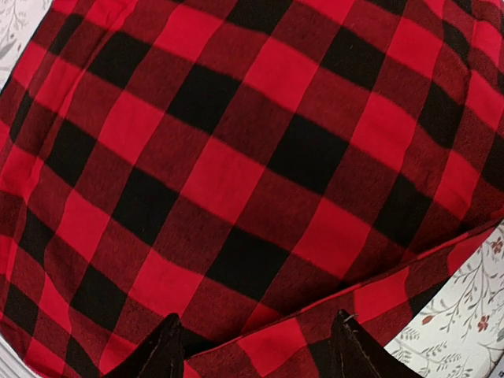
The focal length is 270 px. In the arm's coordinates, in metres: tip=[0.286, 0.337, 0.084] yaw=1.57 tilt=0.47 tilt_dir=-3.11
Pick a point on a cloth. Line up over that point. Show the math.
Cloth: pixel (221, 163)
Where the gripper would land: (258, 274)
Gap right in the image ≈ -0.021 m
Gap up in the image ≈ 0.069 m
Image right, in the arm's axes = (cos(yaw), sin(yaw)) = (cos(1.57), sin(1.57)) = (0.001, 1.000)
Image up, in the arm's axes = (-sin(yaw), cos(yaw)) = (-1.000, 0.001)
Move = gap right × image right + gap up × image up = -0.021 × (0.001, 1.000) + 0.069 × (-1.000, 0.001) = (-0.069, -0.021) m
New position = tip + move = (0.286, 0.337) + (-0.069, -0.021) = (0.217, 0.316) m
Distance to move = √((-0.069)² + (-0.021)²) = 0.072 m
Lined up before the move (within 0.02 m)? 0.072 ≥ 0.02, so no
